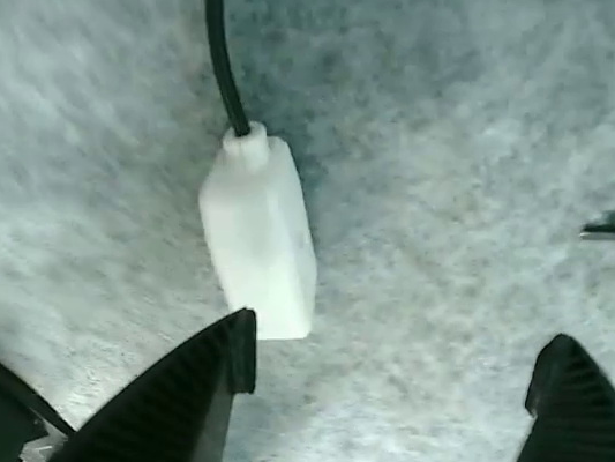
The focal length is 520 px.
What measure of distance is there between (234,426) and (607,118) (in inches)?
6.98

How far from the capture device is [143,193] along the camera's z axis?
146mm

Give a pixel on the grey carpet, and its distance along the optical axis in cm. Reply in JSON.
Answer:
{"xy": [470, 125], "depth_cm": 12.8}

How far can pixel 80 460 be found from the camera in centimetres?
8.0

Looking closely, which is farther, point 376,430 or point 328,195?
point 376,430

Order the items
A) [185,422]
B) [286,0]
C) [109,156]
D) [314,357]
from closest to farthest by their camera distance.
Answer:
[185,422], [286,0], [109,156], [314,357]

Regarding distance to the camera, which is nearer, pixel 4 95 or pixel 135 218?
pixel 4 95

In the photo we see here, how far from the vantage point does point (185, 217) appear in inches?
5.93

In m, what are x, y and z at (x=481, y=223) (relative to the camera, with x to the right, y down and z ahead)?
(0.049, -0.002, 0.146)

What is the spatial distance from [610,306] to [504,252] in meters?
0.041

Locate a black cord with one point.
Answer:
(218, 45)

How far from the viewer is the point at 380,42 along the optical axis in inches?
4.57

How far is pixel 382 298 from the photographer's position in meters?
0.167

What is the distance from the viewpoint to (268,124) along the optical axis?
0.432 feet

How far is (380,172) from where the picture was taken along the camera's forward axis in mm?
139

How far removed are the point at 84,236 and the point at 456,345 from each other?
125 mm

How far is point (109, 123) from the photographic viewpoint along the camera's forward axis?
133 mm

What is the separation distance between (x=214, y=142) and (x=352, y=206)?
42 millimetres

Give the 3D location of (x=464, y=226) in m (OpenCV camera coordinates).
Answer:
(0.044, -0.001, 0.147)

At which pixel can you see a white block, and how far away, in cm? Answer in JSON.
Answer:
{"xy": [259, 235], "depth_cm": 13.1}
